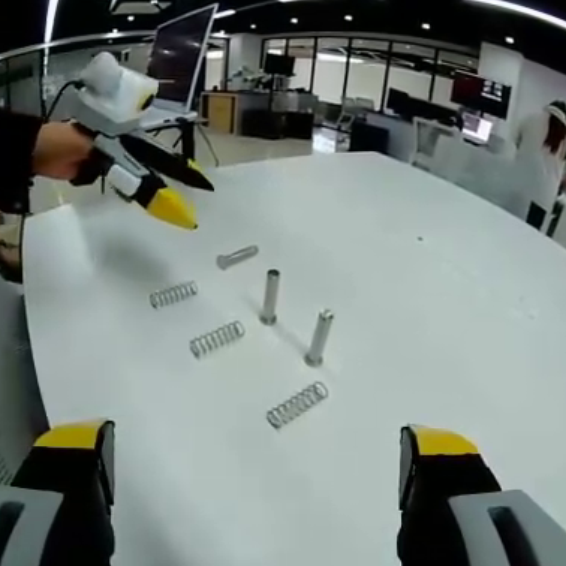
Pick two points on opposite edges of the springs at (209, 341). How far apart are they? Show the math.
Physical span ≈ 5.8 cm
Edges: (190, 351), (243, 326)
Span in pixels = √((243 - 190)² + (351 - 326)²) = 59 px
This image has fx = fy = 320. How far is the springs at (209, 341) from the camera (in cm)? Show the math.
Distance from the camera = focal length · physical span / span in pixels = 320 · 5.8 / 59 = 31.5 cm
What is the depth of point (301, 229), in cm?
48.9
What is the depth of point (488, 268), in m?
0.445
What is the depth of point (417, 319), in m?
0.332
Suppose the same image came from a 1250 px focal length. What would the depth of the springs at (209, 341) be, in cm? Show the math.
Distance from the camera = focal length · physical span / span in pixels = 1250 · 5.8 / 59 = 122.9 cm
